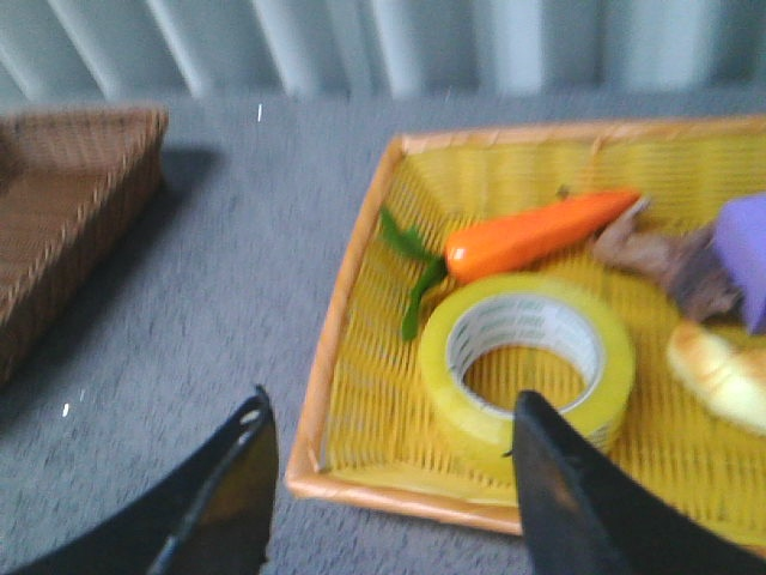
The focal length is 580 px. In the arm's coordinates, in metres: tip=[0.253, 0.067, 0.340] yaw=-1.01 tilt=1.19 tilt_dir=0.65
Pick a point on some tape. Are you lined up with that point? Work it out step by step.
Tape: pixel (527, 352)
Spot straight below the gripper: below the image
Error right in the image ≈ 0.046 m
Error up in the image ≈ 0.174 m
Image right, in the arm's axes = (cos(yaw), sin(yaw)) = (cos(-1.01), sin(-1.01)) = (0.532, -0.847)
Image up, in the arm's axes = (-sin(yaw), cos(yaw)) = (0.847, 0.532)
Move = error right × image right + error up × image up = 0.046 × (0.532, -0.847) + 0.174 × (0.847, 0.532) = (0.172, 0.054) m
Target = tip + move = (0.253, 0.067) + (0.172, 0.054) = (0.425, 0.121) m
Distance to move = √(0.172² + 0.054²) = 0.180 m
Lined up (within 0.02 m)? 0.180 ≥ 0.02, so no
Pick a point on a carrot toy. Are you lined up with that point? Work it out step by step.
Carrot toy: pixel (539, 234)
Spot straight below the gripper: below the image
Error right in the image ≈ 0.069 m
Error up in the image ≈ 0.240 m
Image right, in the arm's axes = (cos(yaw), sin(yaw)) = (cos(-1.01), sin(-1.01)) = (0.532, -0.847)
Image up, in the arm's axes = (-sin(yaw), cos(yaw)) = (0.847, 0.532)
Move = error right × image right + error up × image up = 0.069 × (0.532, -0.847) + 0.240 × (0.847, 0.532) = (0.240, 0.069) m
Target = tip + move = (0.253, 0.067) + (0.240, 0.069) = (0.493, 0.136) m
Distance to move = √(0.240² + 0.069²) = 0.250 m
Lined up (within 0.02 m)? 0.250 ≥ 0.02, so no
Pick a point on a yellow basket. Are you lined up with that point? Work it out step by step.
Yellow basket: pixel (360, 276)
Spot straight below the gripper: below the image
Error right in the image ≈ -0.049 m
Error up in the image ≈ 0.210 m
Image right, in the arm's axes = (cos(yaw), sin(yaw)) = (cos(-1.01), sin(-1.01)) = (0.532, -0.847)
Image up, in the arm's axes = (-sin(yaw), cos(yaw)) = (0.847, 0.532)
Move = error right × image right + error up × image up = -0.049 × (0.532, -0.847) + 0.210 × (0.847, 0.532) = (0.152, 0.153) m
Target = tip + move = (0.253, 0.067) + (0.152, 0.153) = (0.405, 0.220) m
Distance to move = √(0.152² + 0.153²) = 0.216 m
Lined up (within 0.02 m)? 0.216 ≥ 0.02, so no
